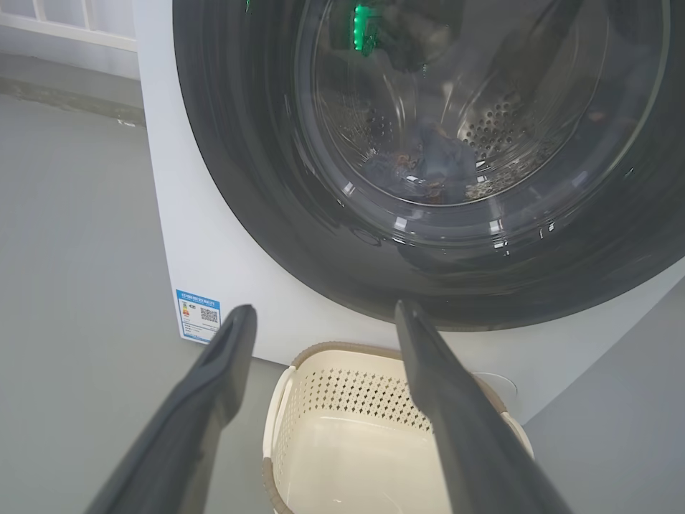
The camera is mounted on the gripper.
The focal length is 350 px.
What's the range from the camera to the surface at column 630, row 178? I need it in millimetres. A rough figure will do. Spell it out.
Two hundred eighty-seven millimetres.
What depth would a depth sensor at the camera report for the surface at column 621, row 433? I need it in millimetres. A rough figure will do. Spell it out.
Five hundred ninety-five millimetres.
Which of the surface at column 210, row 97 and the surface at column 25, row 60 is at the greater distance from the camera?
The surface at column 25, row 60.
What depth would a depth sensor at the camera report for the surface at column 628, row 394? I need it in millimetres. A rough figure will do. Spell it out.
Six hundred seventy millimetres.
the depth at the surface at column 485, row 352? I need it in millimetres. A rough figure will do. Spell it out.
Four hundred sixty-four millimetres.
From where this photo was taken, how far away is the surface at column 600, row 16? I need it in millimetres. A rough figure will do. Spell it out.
Two hundred fifty-two millimetres.
